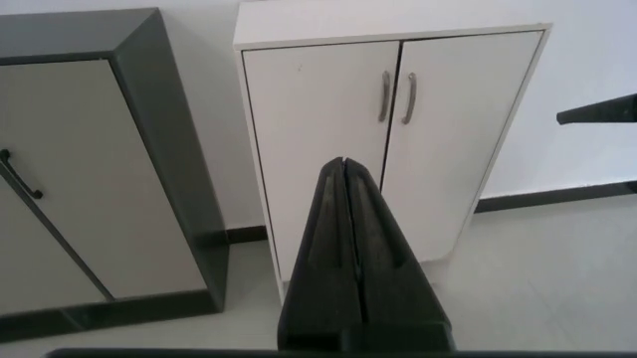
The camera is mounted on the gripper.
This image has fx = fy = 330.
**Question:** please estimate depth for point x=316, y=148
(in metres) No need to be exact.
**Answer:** 0.63m

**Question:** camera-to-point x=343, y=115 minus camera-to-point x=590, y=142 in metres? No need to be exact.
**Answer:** -0.56m

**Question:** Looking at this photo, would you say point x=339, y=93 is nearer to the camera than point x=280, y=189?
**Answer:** yep

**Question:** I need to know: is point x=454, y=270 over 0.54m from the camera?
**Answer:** yep

